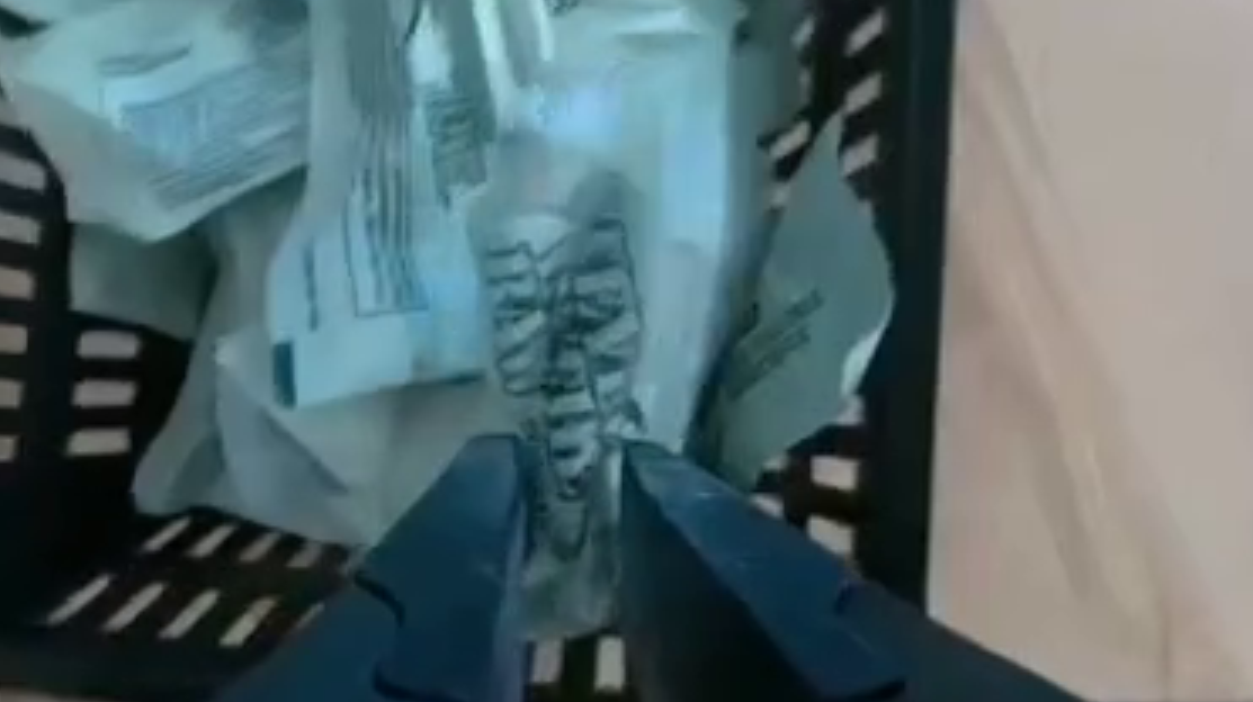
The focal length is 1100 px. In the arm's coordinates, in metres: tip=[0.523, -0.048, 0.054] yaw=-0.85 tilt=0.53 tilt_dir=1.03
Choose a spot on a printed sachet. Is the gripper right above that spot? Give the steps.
Printed sachet: at (569, 467)
Where the gripper would land: (579, 480)
Gap right in the image ≈ -0.001 m
Gap up in the image ≈ 0.001 m
Image right, in the arm's axes = (cos(yaw), sin(yaw)) = (cos(-0.85), sin(-0.85)) = (0.660, -0.751)
Image up, in the arm's axes = (-sin(yaw), cos(yaw)) = (0.751, 0.660)
Move = gap right × image right + gap up × image up = -0.001 × (0.660, -0.751) + 0.001 × (0.751, 0.660) = (0.000, 0.001) m
Target = tip + move = (0.523, -0.048) + (0.000, 0.001) = (0.523, -0.047) m
Distance to move = √(0.000² + 0.001²) = 0.001 m
Lined up (within 0.02 m)? 0.001 < 0.02, so yes
